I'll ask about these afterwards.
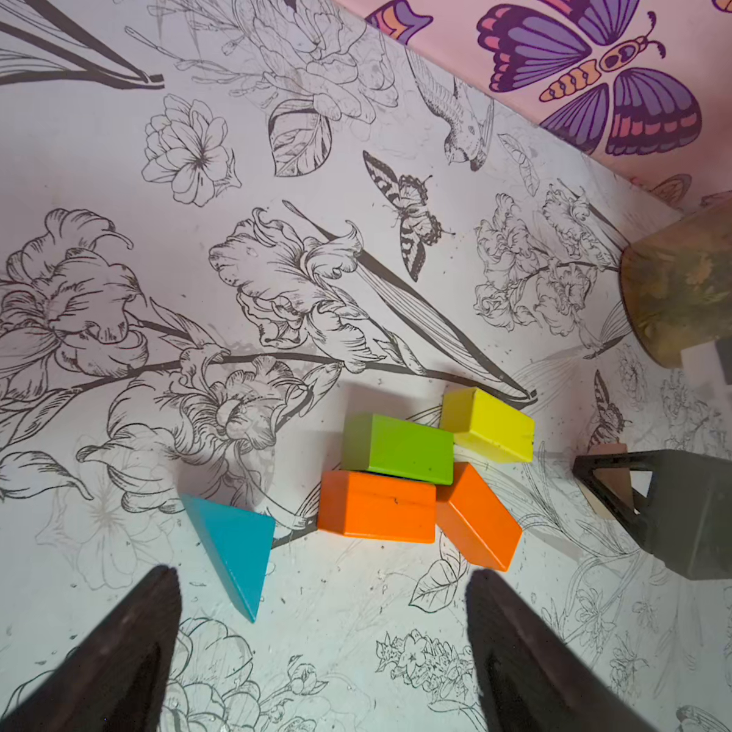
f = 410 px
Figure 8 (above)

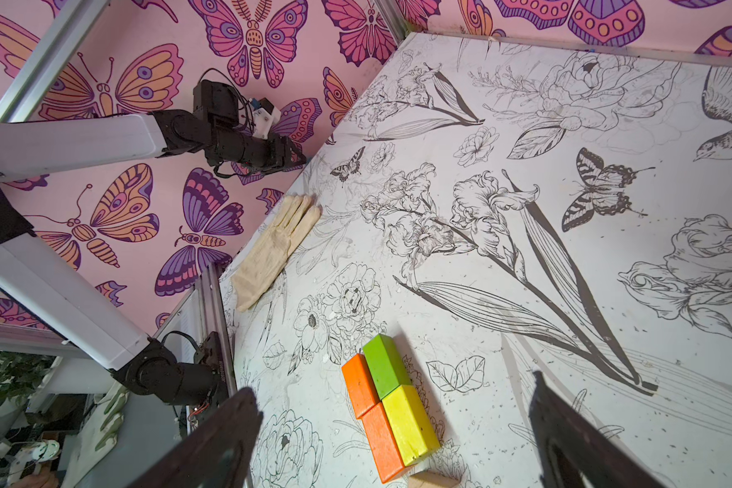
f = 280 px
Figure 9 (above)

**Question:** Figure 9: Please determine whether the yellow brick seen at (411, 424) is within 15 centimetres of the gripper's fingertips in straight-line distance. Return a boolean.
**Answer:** false

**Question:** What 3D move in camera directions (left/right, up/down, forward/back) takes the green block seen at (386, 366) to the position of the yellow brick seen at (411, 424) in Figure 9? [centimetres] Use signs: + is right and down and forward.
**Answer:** 2.5, 3.8, -3.9

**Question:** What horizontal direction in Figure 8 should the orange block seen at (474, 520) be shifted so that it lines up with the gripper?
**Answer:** left

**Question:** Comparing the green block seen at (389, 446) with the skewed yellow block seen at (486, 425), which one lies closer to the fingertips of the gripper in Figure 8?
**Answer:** green block

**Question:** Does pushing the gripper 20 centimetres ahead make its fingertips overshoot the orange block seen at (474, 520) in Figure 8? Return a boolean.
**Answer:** true

